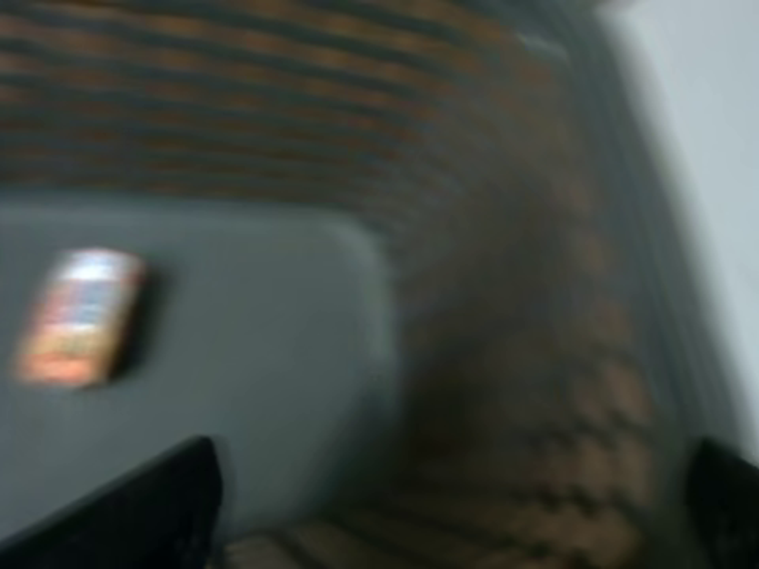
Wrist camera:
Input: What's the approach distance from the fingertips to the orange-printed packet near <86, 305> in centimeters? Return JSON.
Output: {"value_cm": 20.9}
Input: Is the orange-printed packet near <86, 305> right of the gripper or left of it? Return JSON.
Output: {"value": "left"}
